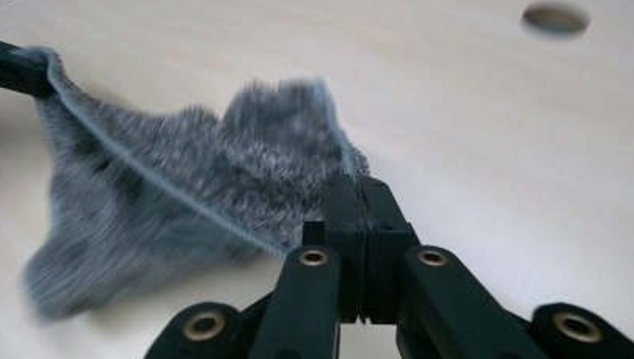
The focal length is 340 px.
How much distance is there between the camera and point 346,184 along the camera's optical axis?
0.11 m

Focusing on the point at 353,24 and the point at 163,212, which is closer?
the point at 163,212

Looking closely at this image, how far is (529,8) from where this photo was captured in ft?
0.97

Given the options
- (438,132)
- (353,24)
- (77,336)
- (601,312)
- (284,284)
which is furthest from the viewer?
(353,24)

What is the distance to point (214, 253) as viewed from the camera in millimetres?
190

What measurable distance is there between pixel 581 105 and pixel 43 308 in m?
0.35

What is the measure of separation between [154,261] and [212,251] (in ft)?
0.10

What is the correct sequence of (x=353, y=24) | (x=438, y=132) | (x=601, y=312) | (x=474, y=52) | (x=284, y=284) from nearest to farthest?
(x=284, y=284)
(x=601, y=312)
(x=438, y=132)
(x=474, y=52)
(x=353, y=24)

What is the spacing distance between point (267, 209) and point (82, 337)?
116 millimetres

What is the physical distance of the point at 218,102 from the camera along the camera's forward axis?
267mm

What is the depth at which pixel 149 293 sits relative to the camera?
7.38 inches

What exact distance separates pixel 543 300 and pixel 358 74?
19.3cm

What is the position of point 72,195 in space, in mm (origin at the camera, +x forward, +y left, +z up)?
(217, 154, -10)

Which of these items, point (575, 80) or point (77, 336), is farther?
point (575, 80)

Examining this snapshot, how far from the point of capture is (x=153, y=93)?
28.3cm

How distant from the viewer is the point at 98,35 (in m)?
0.34

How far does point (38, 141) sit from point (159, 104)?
0.10m

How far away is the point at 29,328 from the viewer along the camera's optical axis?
0.604ft

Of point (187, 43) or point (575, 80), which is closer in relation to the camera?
point (575, 80)

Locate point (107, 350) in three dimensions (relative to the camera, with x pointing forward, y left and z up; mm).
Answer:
(173, 106, -87)

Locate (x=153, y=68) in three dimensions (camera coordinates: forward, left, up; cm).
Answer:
(30.2, 14.5, 9.8)

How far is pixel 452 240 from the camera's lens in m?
0.18

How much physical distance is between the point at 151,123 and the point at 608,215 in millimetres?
285
